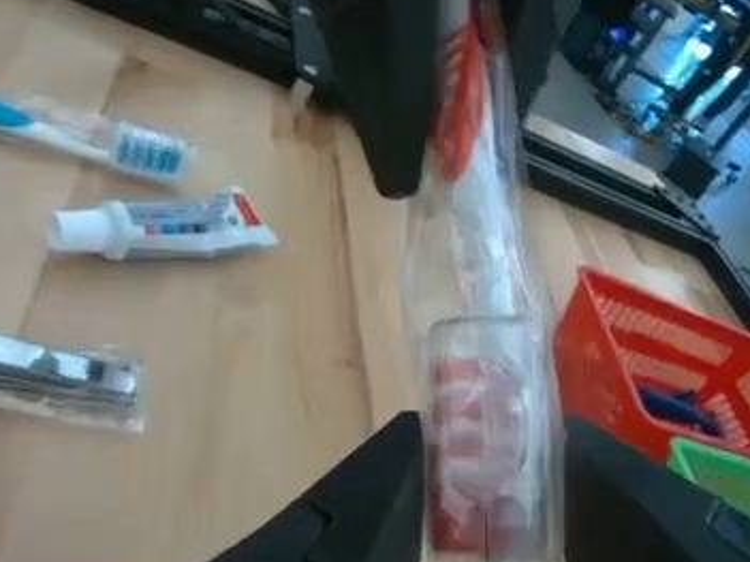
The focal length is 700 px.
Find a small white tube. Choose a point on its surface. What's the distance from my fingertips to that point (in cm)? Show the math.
Where the fingertips would meet: at (506, 439), depth ≈ 10.9 cm
Small white tube: at (118, 229), depth ≈ 27.7 cm
Forward = object depth - fingertip depth = 27.7 - 10.9 = 16.8 cm
Right of the fingertips ≈ -13.9 cm
Down from the fingertips ≈ -5.5 cm
Total distance = sqrt(forward^2 + right^2 + down^2) = sqrt(16.8^2 + (-13.9)^2 + (-5.5)^2) = 22.5 cm
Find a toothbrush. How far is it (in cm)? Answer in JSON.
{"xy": [148, 154], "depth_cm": 32.7}
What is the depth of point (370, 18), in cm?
12.2
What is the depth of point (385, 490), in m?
0.076
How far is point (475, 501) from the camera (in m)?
0.096
